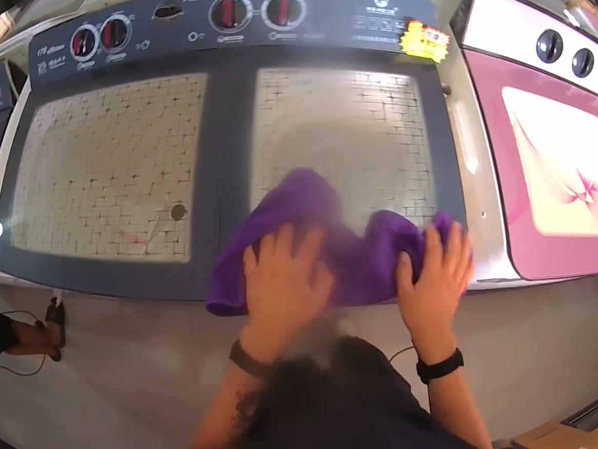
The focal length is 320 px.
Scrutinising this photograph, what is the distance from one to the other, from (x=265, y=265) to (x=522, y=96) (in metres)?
0.559

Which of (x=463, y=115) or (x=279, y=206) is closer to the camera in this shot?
(x=279, y=206)

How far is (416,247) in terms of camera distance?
39.9 centimetres

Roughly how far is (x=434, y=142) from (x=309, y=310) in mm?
333

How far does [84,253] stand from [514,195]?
2.253ft

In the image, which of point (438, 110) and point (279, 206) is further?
point (438, 110)

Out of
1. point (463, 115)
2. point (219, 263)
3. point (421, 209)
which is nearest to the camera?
point (219, 263)

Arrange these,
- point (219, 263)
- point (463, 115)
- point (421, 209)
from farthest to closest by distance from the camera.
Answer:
point (463, 115) → point (421, 209) → point (219, 263)

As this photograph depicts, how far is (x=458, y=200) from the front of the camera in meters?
0.449

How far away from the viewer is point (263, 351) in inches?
13.81

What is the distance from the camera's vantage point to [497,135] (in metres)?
0.436

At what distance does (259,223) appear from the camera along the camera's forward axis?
1.353 ft

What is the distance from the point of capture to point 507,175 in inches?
16.57

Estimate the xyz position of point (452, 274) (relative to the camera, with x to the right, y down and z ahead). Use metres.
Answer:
(0.210, 0.068, 0.390)

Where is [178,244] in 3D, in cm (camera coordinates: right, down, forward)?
(-17.0, 2.7, 41.8)

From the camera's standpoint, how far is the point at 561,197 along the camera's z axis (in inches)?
16.24

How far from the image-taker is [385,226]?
16.30 inches

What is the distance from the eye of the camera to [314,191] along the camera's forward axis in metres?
0.420

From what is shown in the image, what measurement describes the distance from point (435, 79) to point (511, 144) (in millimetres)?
181

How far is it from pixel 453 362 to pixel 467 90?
1.530 ft

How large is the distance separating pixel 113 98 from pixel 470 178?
65.1 cm

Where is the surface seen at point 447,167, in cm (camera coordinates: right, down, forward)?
(23.8, -9.3, 46.1)
